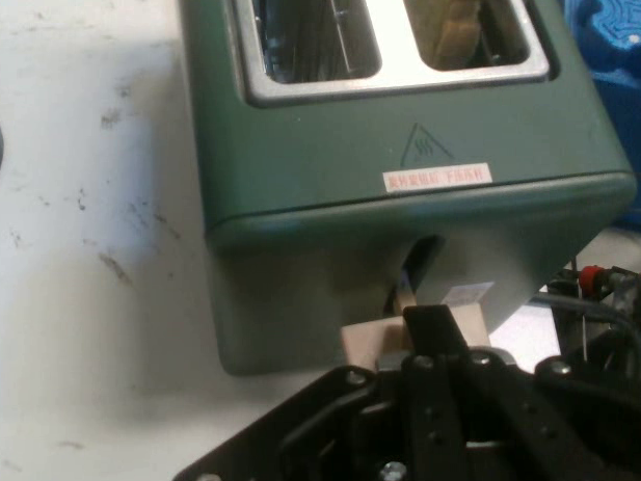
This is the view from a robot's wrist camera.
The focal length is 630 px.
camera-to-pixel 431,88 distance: 19cm
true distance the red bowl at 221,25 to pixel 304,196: not in frame
